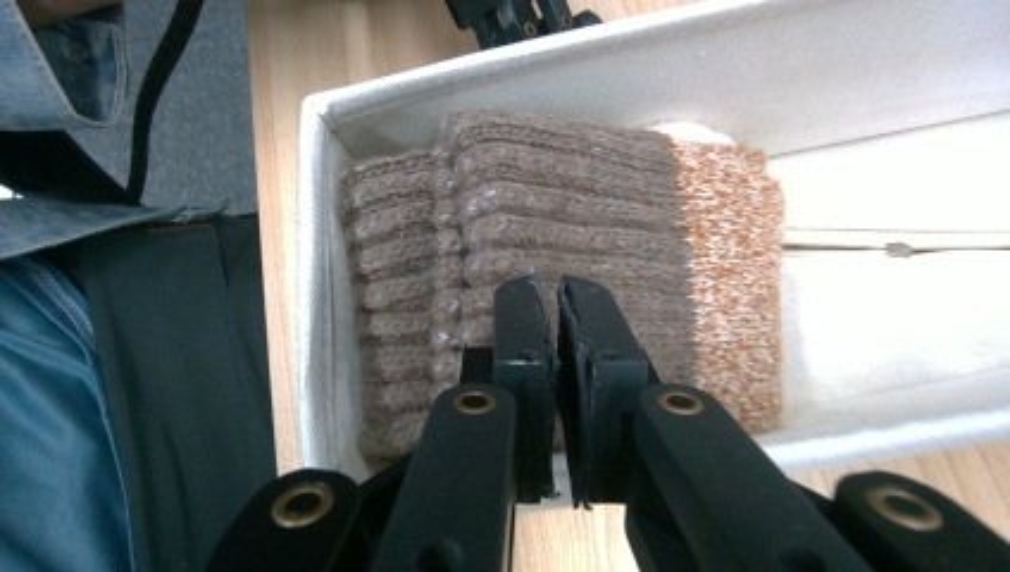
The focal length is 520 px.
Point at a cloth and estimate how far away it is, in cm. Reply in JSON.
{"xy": [639, 210], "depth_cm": 15.0}
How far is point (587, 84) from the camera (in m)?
0.139
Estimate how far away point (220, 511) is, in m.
0.249
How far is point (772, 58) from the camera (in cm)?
14.3
